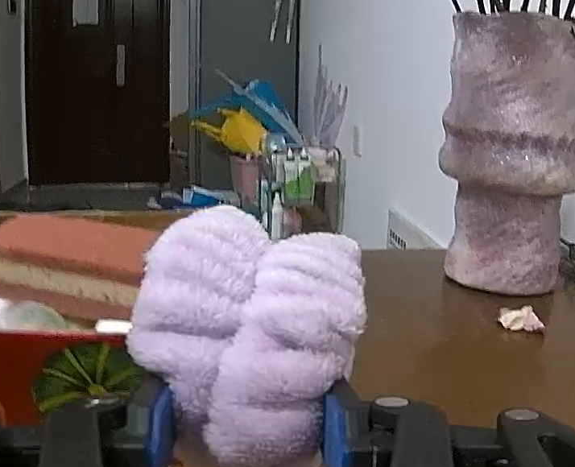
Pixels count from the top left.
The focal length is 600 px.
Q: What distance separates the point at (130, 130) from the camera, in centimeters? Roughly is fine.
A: 471 centimeters
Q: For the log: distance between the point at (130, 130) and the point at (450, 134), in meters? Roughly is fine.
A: 4.49 meters
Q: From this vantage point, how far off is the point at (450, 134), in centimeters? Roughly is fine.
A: 52 centimeters
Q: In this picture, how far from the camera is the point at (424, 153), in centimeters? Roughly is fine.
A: 133 centimeters
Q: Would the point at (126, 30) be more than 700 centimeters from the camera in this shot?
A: No
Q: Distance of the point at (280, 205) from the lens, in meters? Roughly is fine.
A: 2.09 meters
